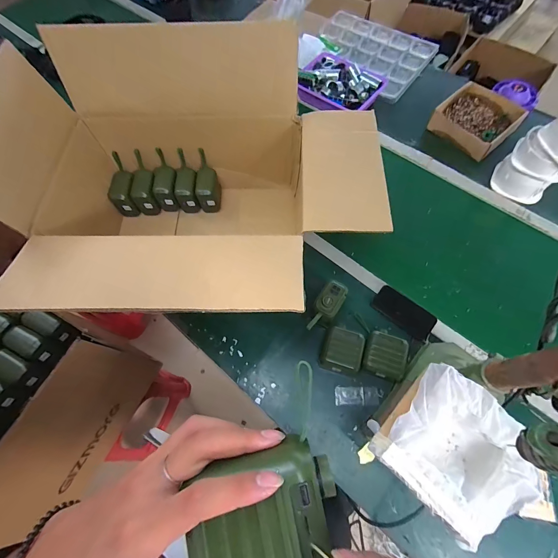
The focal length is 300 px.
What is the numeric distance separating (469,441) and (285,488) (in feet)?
1.32

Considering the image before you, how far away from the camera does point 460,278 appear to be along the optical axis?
2.561ft

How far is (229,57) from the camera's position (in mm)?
735

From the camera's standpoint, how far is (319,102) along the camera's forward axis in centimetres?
98.1

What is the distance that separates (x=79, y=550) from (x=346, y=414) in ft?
1.80

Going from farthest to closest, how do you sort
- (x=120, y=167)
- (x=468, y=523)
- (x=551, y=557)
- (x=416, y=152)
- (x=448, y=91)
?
1. (x=448, y=91)
2. (x=416, y=152)
3. (x=120, y=167)
4. (x=551, y=557)
5. (x=468, y=523)

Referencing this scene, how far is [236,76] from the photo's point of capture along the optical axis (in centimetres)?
76.6

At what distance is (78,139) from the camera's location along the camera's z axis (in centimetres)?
67.2

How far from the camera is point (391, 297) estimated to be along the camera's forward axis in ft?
2.38

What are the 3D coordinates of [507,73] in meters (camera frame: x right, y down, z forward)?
(1.195, -1.072, 1.543)

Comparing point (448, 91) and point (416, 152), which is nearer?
point (416, 152)

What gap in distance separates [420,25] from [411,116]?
140.0 centimetres

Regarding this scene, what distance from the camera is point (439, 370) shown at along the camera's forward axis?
1.587ft

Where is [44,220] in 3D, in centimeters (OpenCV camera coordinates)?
(-47.1, -11.8, 59.3)

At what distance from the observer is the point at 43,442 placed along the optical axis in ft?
2.19

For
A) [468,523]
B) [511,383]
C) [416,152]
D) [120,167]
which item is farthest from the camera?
[416,152]

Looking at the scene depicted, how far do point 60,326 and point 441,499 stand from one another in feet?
2.63

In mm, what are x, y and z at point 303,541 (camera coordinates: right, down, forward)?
(15, 165, 186)

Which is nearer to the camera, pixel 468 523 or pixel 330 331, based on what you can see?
pixel 468 523

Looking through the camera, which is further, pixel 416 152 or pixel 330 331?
pixel 416 152

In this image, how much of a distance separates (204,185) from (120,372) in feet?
1.83

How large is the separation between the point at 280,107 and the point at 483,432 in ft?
2.90

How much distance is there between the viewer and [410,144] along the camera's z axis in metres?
0.96
